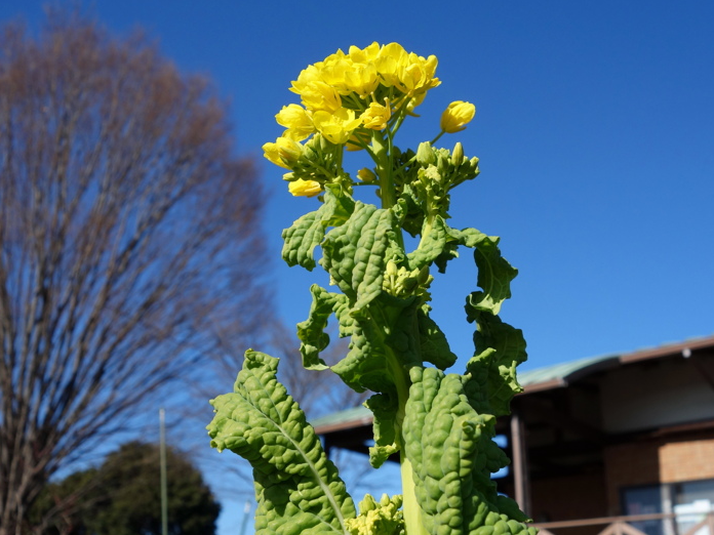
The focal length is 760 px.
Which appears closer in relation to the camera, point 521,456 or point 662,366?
point 521,456

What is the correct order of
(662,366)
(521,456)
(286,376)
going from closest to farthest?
(521,456), (662,366), (286,376)

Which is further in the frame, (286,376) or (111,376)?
(286,376)

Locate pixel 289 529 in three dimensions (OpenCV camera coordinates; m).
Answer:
(-0.14, 0.55, 1.58)

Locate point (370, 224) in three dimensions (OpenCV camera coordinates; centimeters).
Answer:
(3, -8, 150)

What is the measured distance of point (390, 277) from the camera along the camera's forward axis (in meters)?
1.45

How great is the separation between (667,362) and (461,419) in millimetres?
11373

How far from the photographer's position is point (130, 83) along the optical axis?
1175cm

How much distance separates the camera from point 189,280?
11.9m

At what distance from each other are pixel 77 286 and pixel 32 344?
1031 millimetres

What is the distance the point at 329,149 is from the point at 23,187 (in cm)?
1079

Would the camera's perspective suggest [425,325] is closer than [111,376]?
Yes

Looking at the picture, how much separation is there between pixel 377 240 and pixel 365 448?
11655mm

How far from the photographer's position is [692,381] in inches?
444

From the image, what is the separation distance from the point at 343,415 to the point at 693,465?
5.55 metres

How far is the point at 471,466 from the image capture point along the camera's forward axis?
4.17 ft

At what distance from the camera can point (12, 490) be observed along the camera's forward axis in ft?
34.9

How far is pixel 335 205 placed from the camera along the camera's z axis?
1.67 meters

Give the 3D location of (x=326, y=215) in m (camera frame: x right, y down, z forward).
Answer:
(-0.06, -0.11, 1.63)

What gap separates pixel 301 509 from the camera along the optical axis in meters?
1.61

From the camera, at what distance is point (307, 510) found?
161 cm

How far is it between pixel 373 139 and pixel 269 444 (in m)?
0.71

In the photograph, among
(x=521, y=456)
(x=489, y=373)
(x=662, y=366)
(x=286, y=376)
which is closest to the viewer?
(x=489, y=373)
